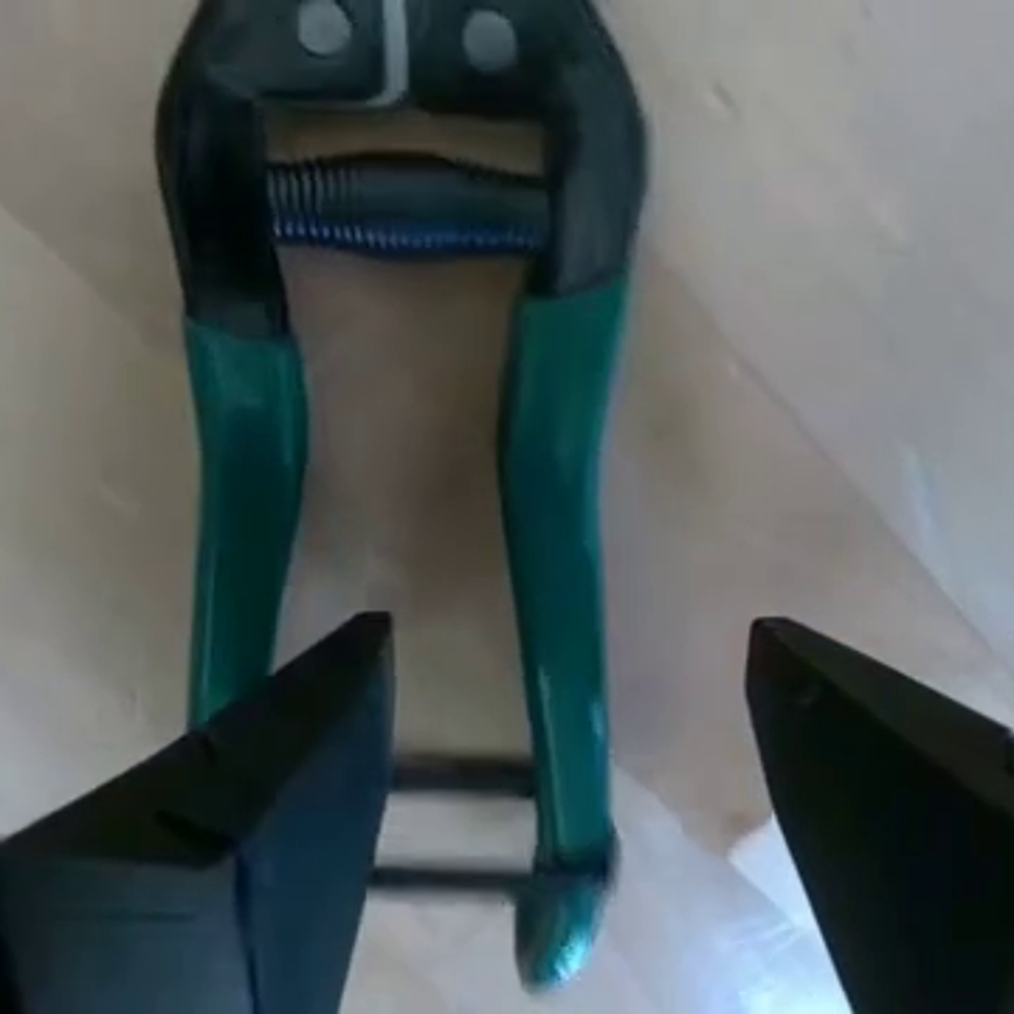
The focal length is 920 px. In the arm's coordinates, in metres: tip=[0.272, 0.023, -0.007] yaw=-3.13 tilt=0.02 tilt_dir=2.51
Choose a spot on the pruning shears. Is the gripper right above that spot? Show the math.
Pruning shears: at (561, 452)
Where the gripper would land: (586, 655)
Gap right in the picture ≈ -0.004 m
Gap up in the picture ≈ 0.025 m
Picture right, in the arm's axes = (cos(yaw), sin(yaw)) = (cos(-3.13), sin(-3.13)) = (-1.000, -0.012)
Picture up, in the arm's axes = (-sin(yaw), cos(yaw)) = (0.012, -1.000)
Move = gap right × picture right + gap up × picture up = -0.004 × (-1.000, -0.012) + 0.025 × (0.012, -1.000) = (0.004, -0.025) m
Goal = tip + move = (0.272, 0.023) + (0.004, -0.025) = (0.276, -0.002) m
Distance to move = √(0.004² + (-0.025)²) = 0.025 m
Lined up (within 0.02 m)? 0.025 ≥ 0.02, so no
